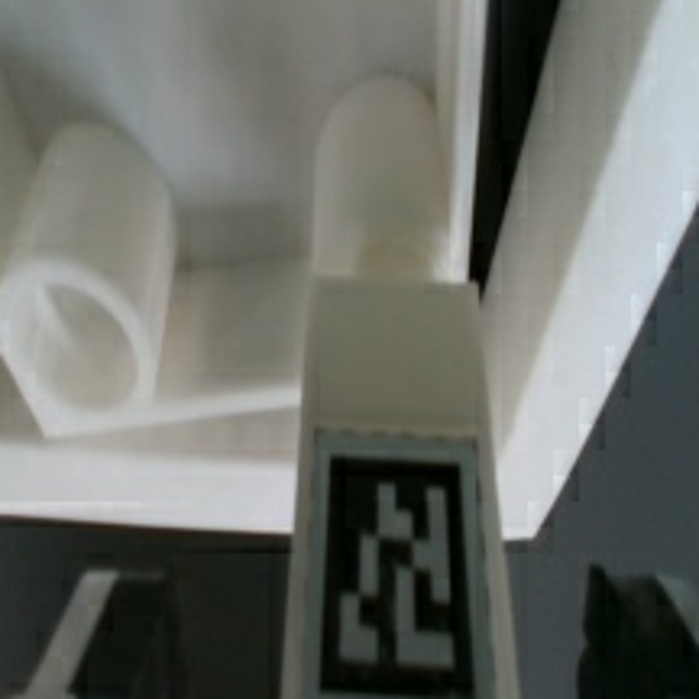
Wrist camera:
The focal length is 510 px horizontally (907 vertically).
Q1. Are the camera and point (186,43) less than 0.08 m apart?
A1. No

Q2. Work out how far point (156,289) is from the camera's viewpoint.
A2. The depth of point (156,289) is 0.120 m.

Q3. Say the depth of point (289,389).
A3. Point (289,389) has a depth from the camera of 0.126 m.

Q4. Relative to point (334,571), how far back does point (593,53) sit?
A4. Relative to point (334,571), point (593,53) is further back by 0.029 m.

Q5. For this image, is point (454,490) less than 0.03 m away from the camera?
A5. No

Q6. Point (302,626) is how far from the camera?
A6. By my estimate, point (302,626) is 0.064 m from the camera.

